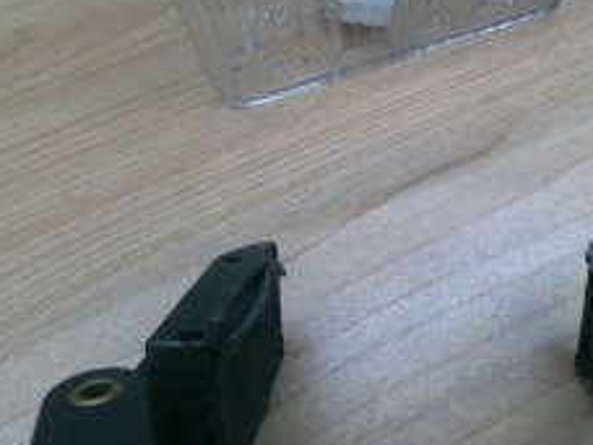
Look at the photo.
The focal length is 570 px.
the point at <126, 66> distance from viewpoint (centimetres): 15.7
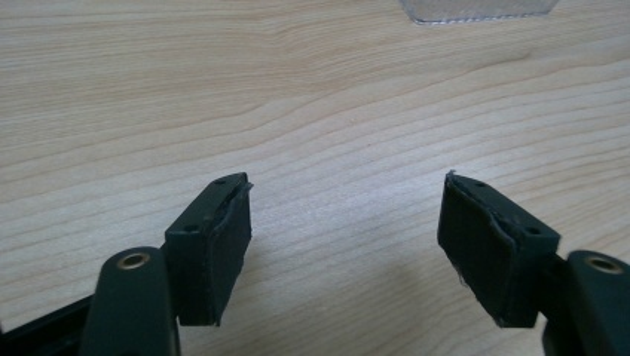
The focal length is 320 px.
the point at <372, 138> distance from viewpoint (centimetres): 14.4
